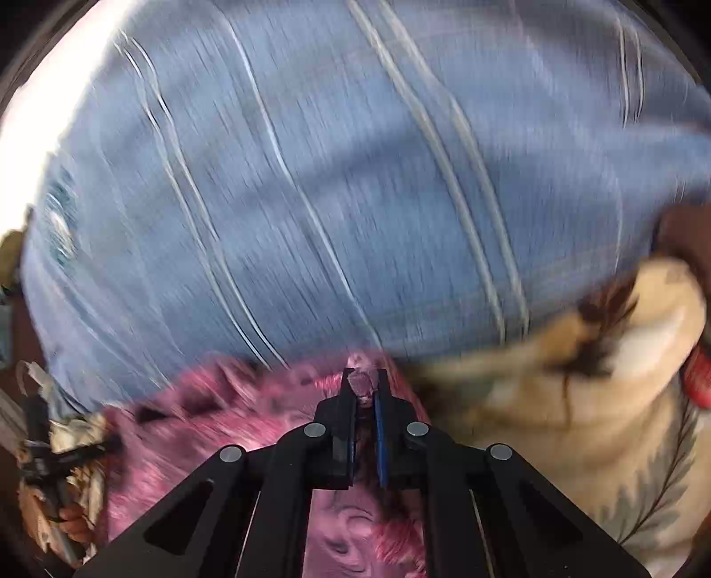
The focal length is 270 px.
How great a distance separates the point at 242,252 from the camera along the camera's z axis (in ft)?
0.453

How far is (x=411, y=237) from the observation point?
12.2 cm

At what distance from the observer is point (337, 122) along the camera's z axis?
0.341 feet

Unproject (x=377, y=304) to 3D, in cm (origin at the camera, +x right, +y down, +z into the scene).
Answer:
(0.9, 0.1, 13.8)

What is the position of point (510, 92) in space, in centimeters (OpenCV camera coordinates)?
(7.1, -9.8, 8.4)

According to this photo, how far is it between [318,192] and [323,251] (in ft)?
0.095

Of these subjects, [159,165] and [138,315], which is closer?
[159,165]

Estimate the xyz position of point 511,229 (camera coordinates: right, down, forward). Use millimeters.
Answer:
(72, -35, 112)

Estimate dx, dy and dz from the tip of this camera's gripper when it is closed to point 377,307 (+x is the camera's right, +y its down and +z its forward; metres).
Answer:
(0.008, -0.034, 0.009)

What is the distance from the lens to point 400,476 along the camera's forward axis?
0.205ft

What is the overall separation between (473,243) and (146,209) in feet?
0.653

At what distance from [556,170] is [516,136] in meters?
0.026

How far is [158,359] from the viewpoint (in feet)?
0.612

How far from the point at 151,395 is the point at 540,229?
1.139ft

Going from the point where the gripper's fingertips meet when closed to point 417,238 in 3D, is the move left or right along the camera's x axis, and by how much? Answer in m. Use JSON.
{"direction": "right", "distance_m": 0.026}

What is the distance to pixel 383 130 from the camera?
103 millimetres

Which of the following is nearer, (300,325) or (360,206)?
(360,206)

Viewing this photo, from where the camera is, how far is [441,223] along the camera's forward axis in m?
0.117

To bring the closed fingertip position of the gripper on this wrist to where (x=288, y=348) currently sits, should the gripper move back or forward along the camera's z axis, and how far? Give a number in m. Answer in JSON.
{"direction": "forward", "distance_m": 0.029}

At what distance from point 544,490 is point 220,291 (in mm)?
175

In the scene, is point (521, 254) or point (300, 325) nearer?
point (521, 254)

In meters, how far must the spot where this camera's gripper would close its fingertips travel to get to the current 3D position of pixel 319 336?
0.036

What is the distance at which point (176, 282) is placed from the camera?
153mm

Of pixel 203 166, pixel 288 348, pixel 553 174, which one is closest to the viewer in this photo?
pixel 553 174

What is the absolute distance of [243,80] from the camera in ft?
0.316

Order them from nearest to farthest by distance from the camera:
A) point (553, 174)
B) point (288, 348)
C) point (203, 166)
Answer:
point (553, 174) → point (203, 166) → point (288, 348)

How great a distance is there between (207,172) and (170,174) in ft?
0.104
